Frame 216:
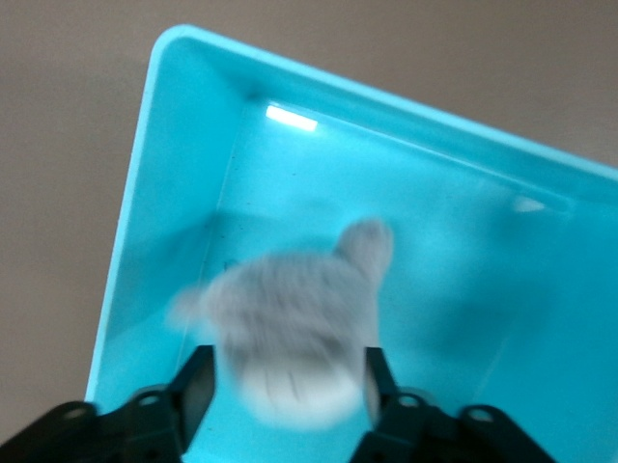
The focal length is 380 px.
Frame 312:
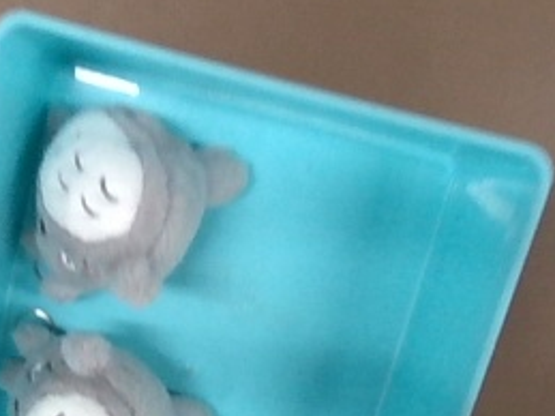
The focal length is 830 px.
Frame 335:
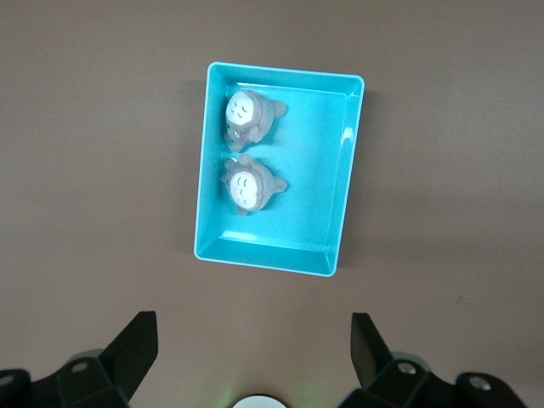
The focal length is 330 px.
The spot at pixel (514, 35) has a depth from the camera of 22 inches.
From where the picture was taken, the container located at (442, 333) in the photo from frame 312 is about 16 inches away.
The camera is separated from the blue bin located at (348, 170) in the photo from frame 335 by 20 inches.
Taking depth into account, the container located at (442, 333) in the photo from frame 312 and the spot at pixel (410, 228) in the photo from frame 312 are 3 inches apart.
